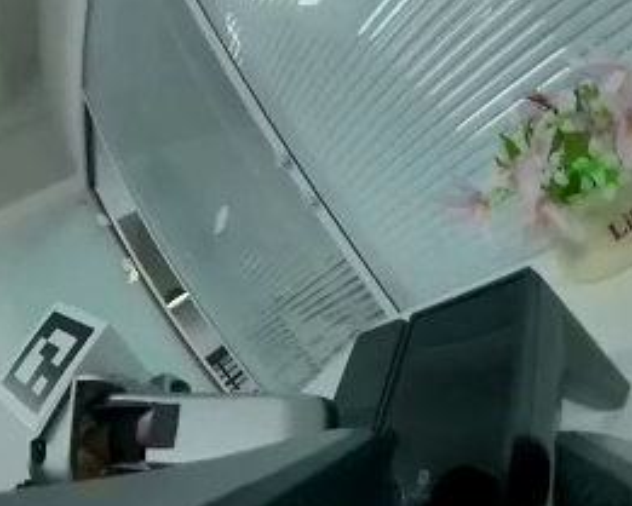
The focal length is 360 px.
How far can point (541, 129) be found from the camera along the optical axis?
231 millimetres

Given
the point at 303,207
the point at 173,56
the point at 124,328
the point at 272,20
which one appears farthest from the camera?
the point at 124,328

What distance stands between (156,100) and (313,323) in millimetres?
800

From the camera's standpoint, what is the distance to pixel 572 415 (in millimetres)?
137

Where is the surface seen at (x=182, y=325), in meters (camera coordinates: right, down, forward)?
(-0.809, 0.423, 2.292)

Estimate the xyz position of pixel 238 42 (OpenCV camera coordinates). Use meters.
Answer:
(-0.178, -0.417, 0.722)

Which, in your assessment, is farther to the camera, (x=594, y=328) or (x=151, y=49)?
(x=151, y=49)

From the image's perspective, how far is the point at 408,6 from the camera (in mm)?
444

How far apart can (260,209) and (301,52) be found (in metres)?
0.390

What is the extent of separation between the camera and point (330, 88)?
60.4 centimetres

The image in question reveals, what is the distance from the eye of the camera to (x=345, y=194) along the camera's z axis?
0.683 meters

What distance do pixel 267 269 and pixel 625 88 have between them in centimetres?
91.9

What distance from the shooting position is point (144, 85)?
1.134 m

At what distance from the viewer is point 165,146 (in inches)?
46.01

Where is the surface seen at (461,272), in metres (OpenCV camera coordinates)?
(0.231, 0.032, 0.561)

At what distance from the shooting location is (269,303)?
43.19 inches

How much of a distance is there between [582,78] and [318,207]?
549 mm

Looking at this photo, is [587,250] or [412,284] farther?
[412,284]

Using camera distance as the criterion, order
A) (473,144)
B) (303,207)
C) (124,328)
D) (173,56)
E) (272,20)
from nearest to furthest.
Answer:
(473,144)
(272,20)
(303,207)
(173,56)
(124,328)

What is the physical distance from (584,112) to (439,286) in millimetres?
440

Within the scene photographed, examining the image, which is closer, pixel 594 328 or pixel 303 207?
pixel 594 328

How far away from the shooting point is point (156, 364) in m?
2.220

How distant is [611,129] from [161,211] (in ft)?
4.845
